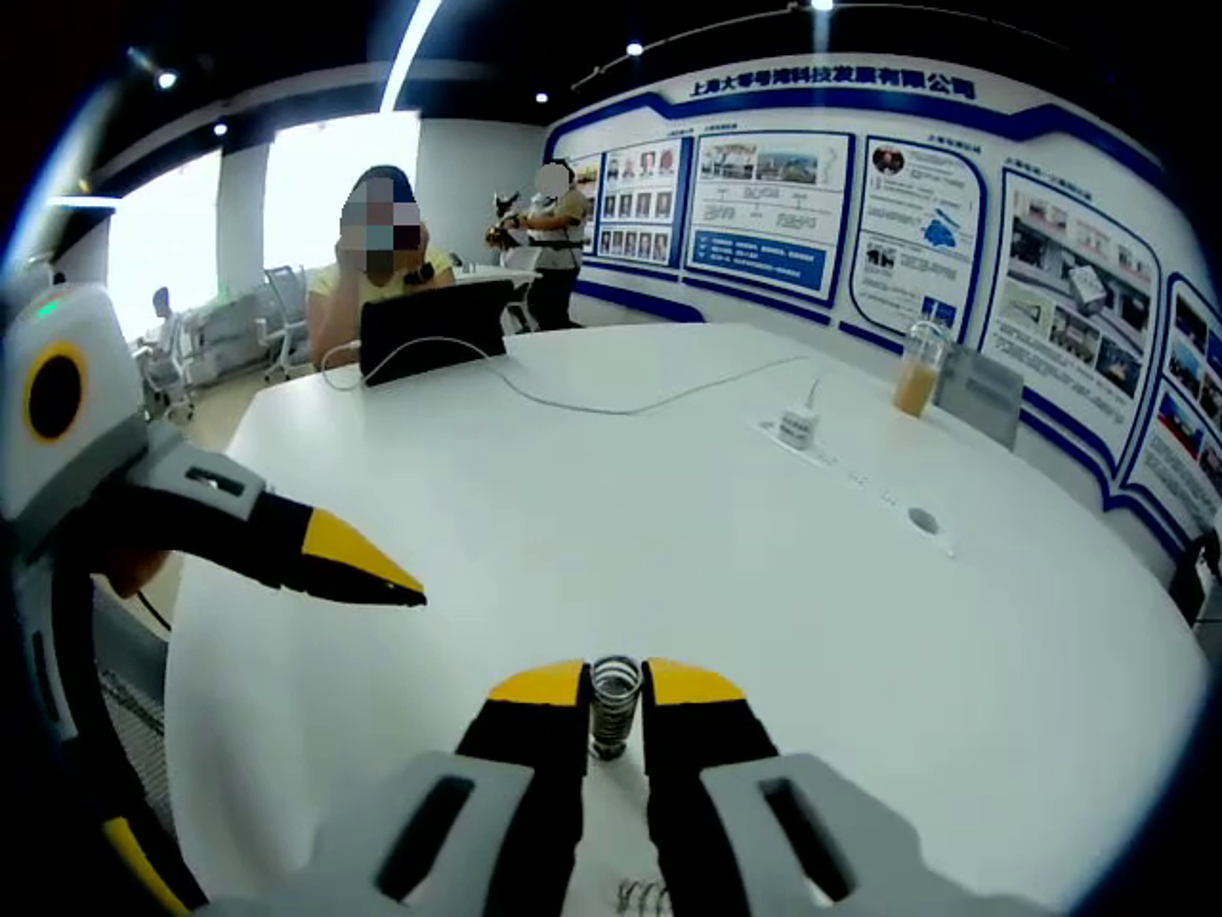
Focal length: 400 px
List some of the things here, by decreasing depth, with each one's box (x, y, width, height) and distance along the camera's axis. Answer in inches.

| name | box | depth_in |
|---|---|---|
| office chair | [500, 246, 42, 86] | 84.7 |
| black laptop | [359, 281, 155, 105] | 18.4 |
| white power adapter | [777, 405, 40, 46] | 15.3 |
| white power strip | [748, 416, 207, 144] | 12.0 |
| metal spring | [590, 655, 53, 105] | 4.2 |

